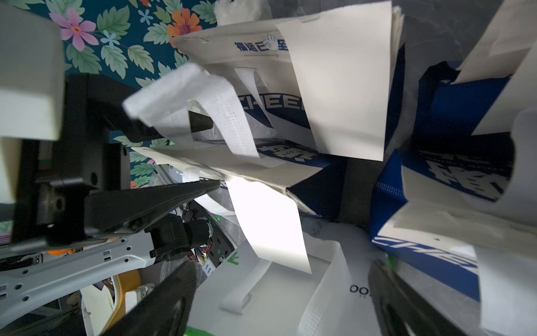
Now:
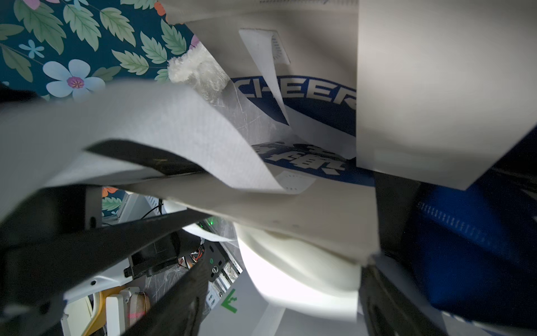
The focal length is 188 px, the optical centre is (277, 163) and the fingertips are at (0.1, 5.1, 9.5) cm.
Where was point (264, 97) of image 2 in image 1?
[255, 109]
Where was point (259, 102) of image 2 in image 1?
[252, 112]
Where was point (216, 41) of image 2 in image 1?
[222, 73]
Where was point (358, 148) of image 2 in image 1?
[314, 137]
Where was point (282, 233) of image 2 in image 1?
[253, 179]
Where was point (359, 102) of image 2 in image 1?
[304, 105]
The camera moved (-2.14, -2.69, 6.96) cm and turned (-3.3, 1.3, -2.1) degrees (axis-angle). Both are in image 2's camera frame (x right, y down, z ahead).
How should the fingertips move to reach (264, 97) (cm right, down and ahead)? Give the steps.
In image 1: (255, 109)
Lens distortion: small, but non-square pixels can throw off triangulation
Depth ≈ 18.6 cm
Right of the camera ≈ -1.3 cm
Down from the camera ≈ -6.1 cm
From the fingertips = (right, down, depth) - fingertips = (-1.3, -6.1, 18.6) - (0.1, 5.1, 9.5) = (-1.4, -11.2, 9.1) cm
Between the fingers? no
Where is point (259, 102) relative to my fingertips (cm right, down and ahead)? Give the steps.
In image 1: (252, 112)
Lens distortion: small, but non-square pixels can throw off triangulation
Depth ≈ 19.9 cm
Right of the camera ≈ -1.9 cm
Down from the camera ≈ -6.1 cm
From the fingertips = (right, down, depth) - fingertips = (-1.9, -6.1, 19.9) - (0.1, 5.1, 9.5) = (-2.0, -11.2, 10.4) cm
Between the fingers? no
